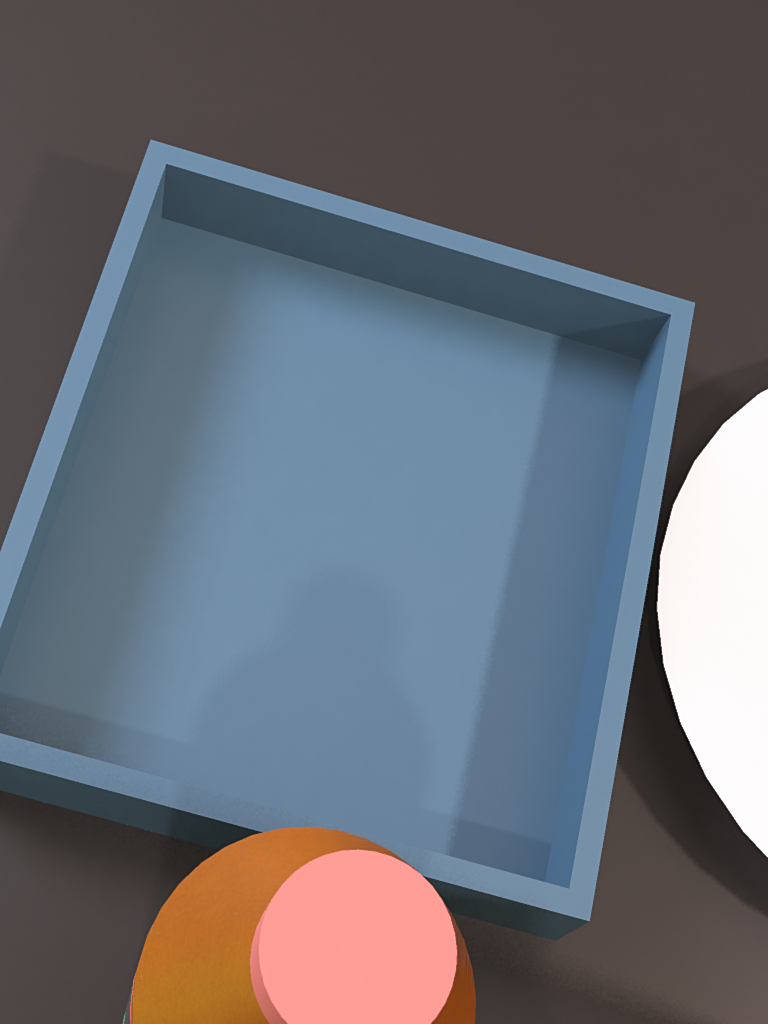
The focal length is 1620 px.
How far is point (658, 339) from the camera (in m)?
0.50
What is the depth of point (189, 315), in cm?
49.1
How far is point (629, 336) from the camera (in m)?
0.50
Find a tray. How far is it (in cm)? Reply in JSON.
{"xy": [342, 539], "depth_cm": 47.1}
